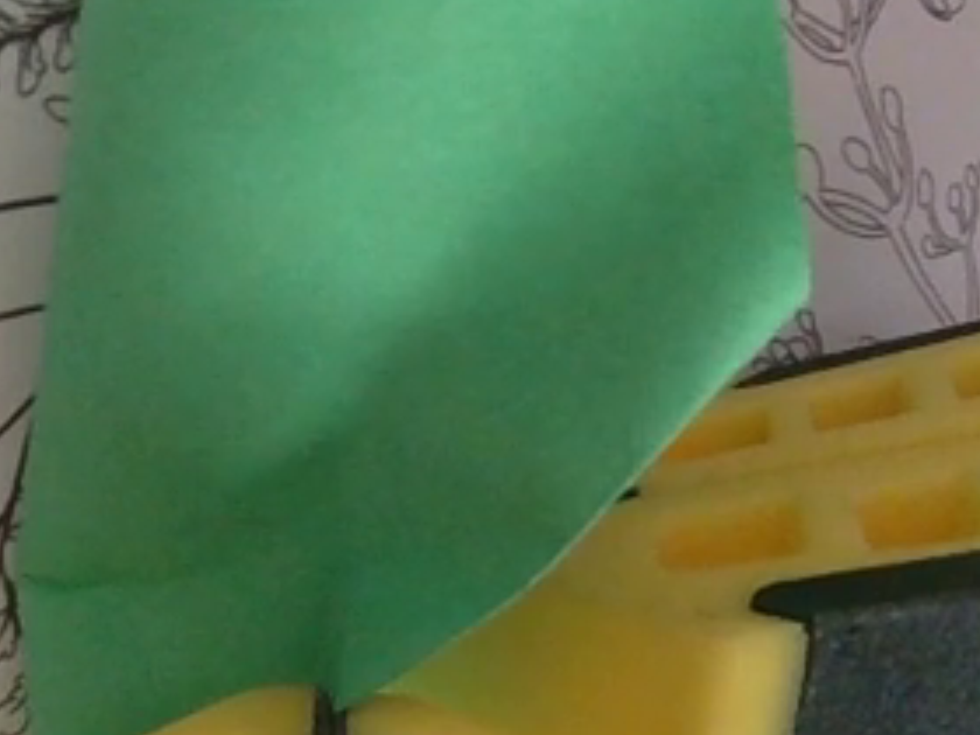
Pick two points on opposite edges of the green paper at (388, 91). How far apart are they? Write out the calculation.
Actual size ≈ 4.4 cm
Opposite edges: (82, 67), (787, 123)
Apparent size = √((787 - 82)² + (123 - 67)²) = 707 px
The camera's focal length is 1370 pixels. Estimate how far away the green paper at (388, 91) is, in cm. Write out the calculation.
Depth = focal length × actual size / apparent size = 1370 × 4.4 / 707 = 8.5 cm
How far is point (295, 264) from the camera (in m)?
0.08
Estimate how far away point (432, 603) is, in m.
0.09
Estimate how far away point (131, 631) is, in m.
0.09
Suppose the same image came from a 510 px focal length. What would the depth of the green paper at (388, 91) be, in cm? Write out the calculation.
Depth = focal length × actual size / apparent size = 510 × 4.4 / 707 = 3.2 cm
